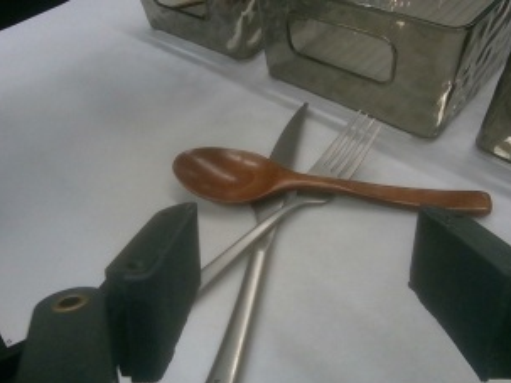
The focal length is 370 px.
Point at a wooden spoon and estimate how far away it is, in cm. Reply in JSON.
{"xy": [230, 176], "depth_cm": 21.8}
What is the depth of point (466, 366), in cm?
15.6
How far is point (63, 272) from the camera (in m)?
0.212
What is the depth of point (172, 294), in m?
0.080
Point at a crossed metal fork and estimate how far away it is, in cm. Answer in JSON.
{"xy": [341, 159], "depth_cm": 23.9}
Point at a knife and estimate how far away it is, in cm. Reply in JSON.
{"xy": [226, 358], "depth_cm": 16.8}
